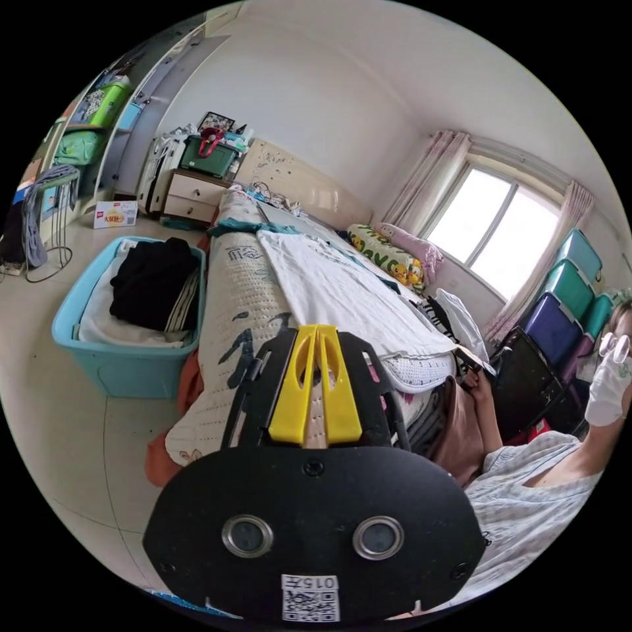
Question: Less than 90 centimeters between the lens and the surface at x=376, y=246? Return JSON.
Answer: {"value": false}

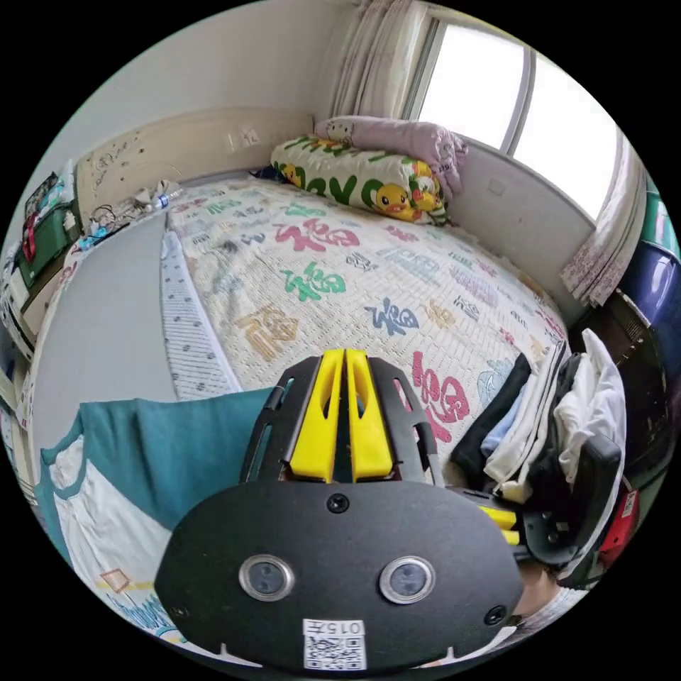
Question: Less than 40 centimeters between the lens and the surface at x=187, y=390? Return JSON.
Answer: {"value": true}

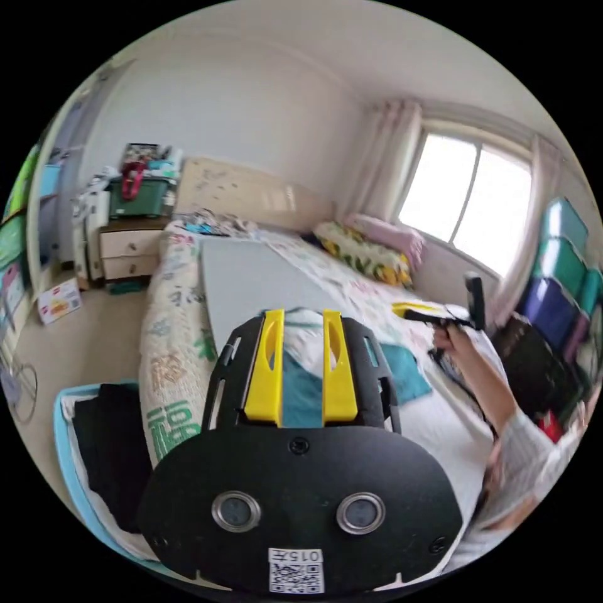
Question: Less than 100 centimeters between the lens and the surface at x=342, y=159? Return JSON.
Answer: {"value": false}

